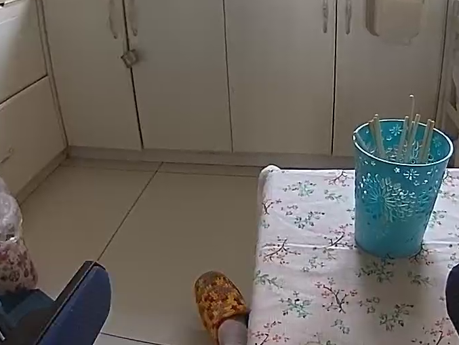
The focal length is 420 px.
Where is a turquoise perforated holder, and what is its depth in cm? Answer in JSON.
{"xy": [400, 193], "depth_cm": 48.6}
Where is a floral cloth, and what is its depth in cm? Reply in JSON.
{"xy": [414, 337], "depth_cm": 41.9}
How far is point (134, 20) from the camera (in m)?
1.360
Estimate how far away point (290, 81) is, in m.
1.408
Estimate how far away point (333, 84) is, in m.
1.392
